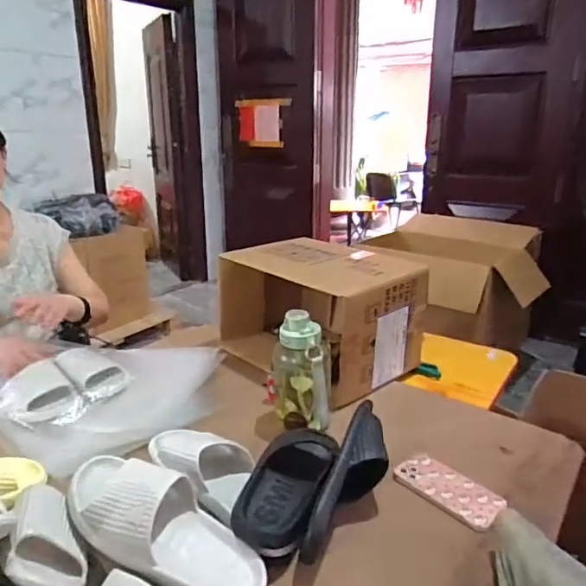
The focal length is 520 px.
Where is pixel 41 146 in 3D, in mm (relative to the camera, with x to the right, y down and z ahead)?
(-1198, -699, 2463)

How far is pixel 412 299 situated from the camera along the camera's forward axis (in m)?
1.035

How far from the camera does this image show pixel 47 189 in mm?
2495

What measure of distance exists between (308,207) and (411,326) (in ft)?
6.473

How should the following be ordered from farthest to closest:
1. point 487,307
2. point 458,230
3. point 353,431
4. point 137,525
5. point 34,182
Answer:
point 34,182 > point 458,230 > point 487,307 > point 353,431 > point 137,525

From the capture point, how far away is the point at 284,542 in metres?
0.636

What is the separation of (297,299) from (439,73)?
1.647m

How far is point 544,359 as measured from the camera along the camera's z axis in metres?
2.227

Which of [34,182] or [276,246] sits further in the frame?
[34,182]

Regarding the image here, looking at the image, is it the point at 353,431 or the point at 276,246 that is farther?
the point at 276,246

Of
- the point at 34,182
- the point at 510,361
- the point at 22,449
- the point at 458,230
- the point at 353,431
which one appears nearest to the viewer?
the point at 353,431

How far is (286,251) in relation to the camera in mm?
1143

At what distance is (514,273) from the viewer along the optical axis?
2033 mm

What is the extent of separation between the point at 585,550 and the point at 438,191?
174.5cm

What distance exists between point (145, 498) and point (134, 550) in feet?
0.180

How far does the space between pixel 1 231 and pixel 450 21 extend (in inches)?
79.83

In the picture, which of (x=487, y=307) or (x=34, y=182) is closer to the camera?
(x=487, y=307)

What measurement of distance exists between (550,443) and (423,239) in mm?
1565

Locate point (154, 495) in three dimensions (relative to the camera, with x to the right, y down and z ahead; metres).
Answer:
(-0.162, 0.237, 0.604)

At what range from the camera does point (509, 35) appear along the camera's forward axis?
2.180m

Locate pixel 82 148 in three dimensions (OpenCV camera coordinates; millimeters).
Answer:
(-1026, -706, 2516)

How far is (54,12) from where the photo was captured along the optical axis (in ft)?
7.600

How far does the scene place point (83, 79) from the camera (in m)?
2.481
